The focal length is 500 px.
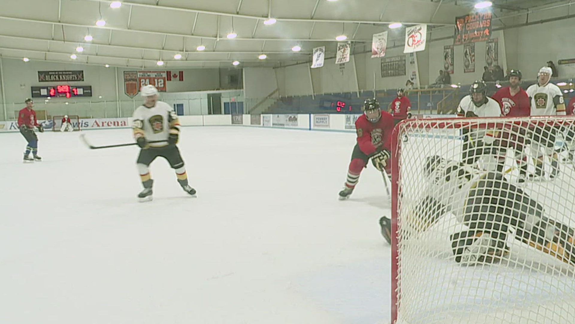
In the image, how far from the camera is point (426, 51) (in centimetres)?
2020

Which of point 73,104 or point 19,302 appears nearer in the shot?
point 19,302

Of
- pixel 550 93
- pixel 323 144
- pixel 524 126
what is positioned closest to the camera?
pixel 524 126

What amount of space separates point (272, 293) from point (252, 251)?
81cm

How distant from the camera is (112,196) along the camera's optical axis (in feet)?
19.3

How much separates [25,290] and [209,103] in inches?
1141

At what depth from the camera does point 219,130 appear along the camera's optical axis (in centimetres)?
2344

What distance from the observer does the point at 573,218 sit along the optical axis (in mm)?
2742

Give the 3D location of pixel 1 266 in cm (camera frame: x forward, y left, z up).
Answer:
(330, 188, -69)

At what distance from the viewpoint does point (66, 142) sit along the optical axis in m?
16.4

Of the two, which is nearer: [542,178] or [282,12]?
[542,178]

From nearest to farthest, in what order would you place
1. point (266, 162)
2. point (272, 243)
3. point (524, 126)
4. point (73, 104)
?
point (524, 126) < point (272, 243) < point (266, 162) < point (73, 104)

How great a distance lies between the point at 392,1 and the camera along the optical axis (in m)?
14.4

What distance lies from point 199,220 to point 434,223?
98.6 inches

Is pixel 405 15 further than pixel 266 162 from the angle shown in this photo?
Yes

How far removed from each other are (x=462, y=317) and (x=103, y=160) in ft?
29.2

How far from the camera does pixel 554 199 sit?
10.8 ft

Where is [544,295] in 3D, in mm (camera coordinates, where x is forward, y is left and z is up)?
(2514, -1283, -668)

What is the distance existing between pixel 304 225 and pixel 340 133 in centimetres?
1429

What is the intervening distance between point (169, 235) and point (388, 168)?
7.17 ft

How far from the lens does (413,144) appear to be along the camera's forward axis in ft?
7.32

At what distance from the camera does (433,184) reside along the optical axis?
2465mm

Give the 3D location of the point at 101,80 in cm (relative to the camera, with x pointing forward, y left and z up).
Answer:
(3038, 1124, 491)
